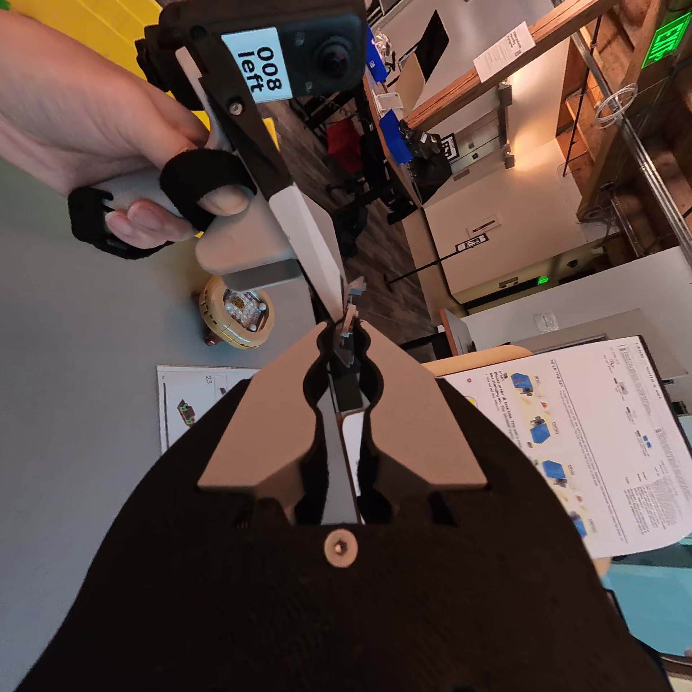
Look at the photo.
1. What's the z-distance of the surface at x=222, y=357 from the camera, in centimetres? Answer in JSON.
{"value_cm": 37.4}
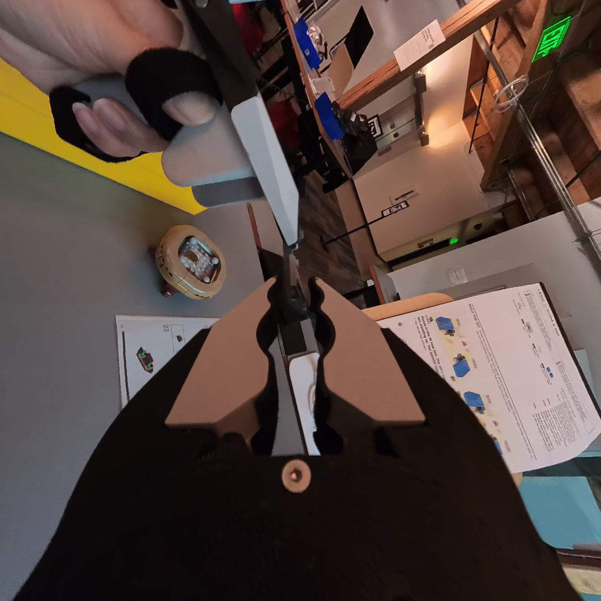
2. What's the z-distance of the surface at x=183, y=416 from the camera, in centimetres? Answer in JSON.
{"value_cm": 6.5}
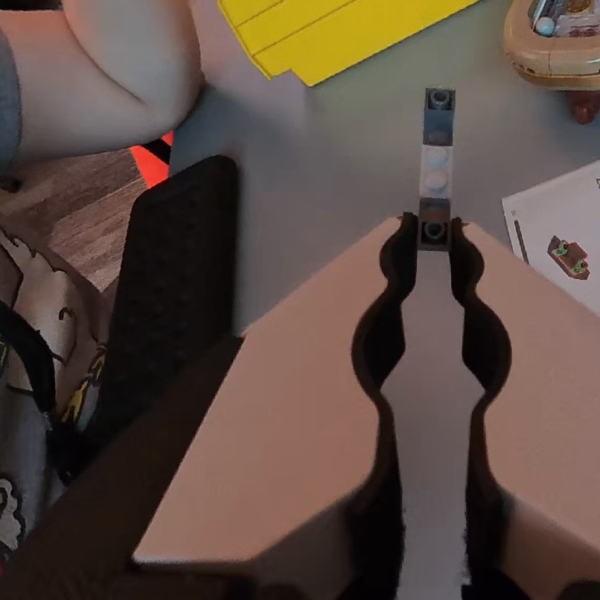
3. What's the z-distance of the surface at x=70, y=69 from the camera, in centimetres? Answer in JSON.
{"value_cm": 49.5}
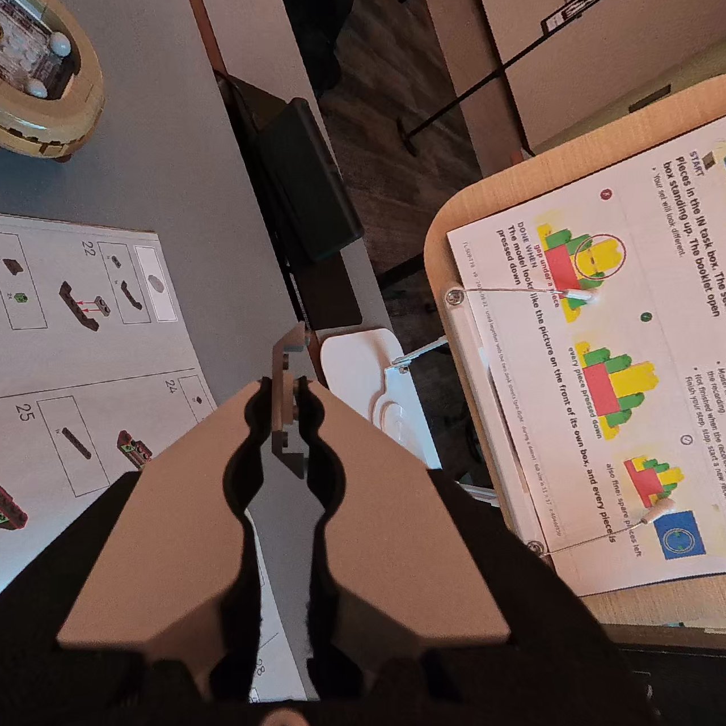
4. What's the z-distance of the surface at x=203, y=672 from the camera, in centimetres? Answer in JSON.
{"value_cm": 6.6}
